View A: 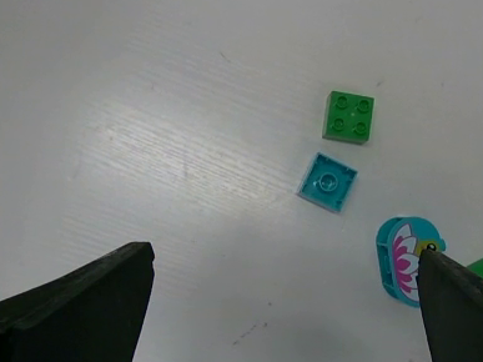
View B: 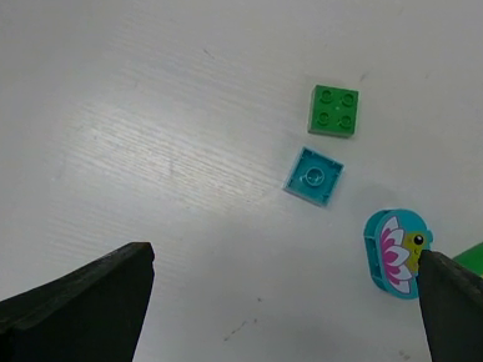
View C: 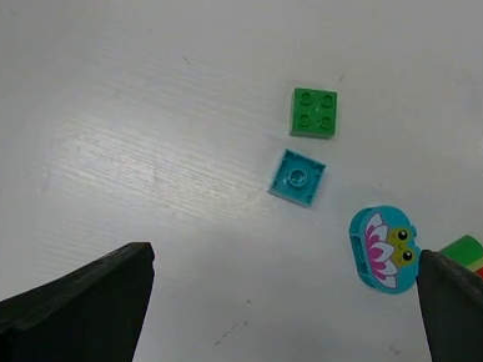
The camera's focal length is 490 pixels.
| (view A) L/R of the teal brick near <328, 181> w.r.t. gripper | right |
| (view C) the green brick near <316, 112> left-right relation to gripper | right |
